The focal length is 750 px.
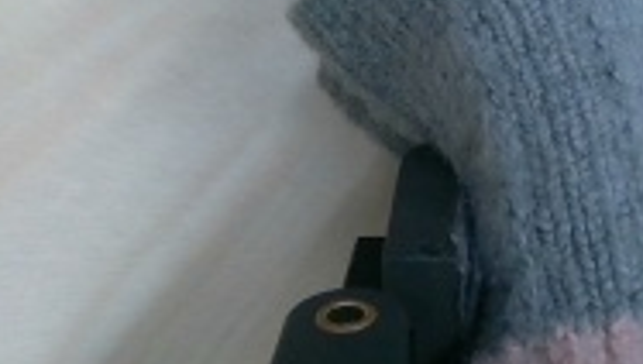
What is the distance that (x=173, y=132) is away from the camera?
0.483 ft

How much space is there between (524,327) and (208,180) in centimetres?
8.1

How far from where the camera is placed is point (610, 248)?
0.248ft

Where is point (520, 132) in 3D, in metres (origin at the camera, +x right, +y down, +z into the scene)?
(0.022, -0.006, 0.081)

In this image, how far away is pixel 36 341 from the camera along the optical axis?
0.440 ft

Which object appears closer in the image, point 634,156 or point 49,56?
point 634,156

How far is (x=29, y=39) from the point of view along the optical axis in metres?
0.15

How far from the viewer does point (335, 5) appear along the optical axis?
0.10 m

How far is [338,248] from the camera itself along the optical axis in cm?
14.2

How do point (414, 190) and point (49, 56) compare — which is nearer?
point (414, 190)

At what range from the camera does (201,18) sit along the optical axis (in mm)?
155

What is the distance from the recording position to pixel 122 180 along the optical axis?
0.14 meters

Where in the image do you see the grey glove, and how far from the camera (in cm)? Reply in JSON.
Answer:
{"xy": [558, 12], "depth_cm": 8.3}

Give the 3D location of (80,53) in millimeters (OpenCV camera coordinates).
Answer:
(-44, -25, 151)

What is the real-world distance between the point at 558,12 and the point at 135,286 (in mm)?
89

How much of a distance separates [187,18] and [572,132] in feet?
0.32
